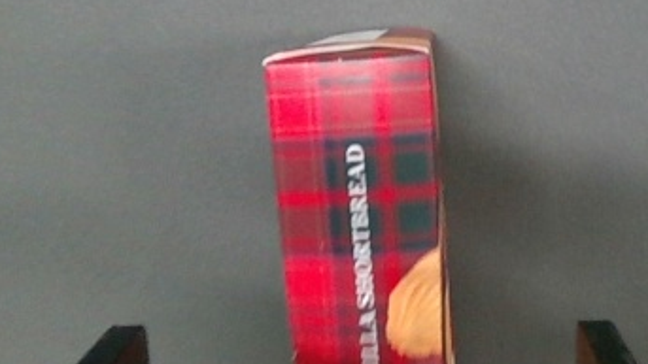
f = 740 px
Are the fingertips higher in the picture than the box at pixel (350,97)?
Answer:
No.
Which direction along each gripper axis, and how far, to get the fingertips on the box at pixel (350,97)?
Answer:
0.3 cm left, 4.8 cm up and 2.6 cm forward.
